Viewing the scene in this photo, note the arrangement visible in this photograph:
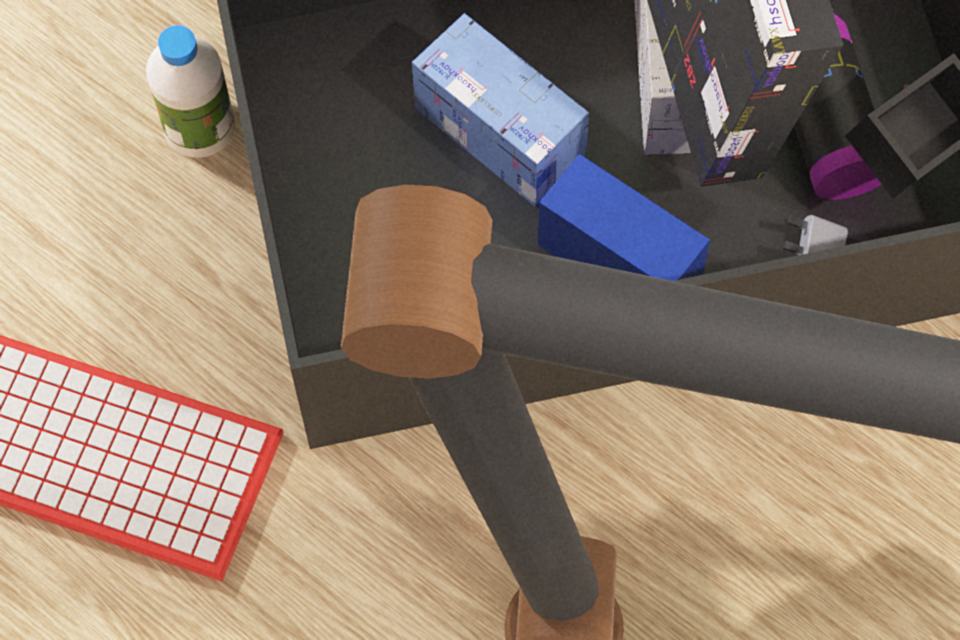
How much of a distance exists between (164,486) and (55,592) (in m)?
0.116

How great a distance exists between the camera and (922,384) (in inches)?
43.12

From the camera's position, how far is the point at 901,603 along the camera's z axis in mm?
1672

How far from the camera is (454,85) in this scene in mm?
1763

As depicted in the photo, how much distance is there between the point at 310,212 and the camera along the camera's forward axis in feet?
5.927

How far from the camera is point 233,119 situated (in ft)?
6.012

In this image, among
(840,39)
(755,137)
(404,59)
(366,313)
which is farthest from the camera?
(404,59)

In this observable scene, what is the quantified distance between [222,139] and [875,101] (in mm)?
552

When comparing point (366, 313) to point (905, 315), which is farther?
point (905, 315)

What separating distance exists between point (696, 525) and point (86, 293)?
531mm

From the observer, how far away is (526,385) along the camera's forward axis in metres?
1.703

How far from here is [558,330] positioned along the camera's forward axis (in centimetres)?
106.3

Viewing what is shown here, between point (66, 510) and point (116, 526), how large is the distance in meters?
0.042

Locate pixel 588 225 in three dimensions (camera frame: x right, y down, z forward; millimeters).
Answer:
(85, -74, 1710)

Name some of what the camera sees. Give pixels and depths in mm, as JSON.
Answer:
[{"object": "box", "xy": [499, 108], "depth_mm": 1754}, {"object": "block", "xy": [616, 227], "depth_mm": 1709}]

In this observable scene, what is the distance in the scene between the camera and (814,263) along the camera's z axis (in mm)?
1604

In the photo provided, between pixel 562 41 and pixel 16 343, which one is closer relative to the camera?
pixel 16 343

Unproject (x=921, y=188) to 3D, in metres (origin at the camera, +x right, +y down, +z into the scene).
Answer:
(0.367, -0.109, 1.810)
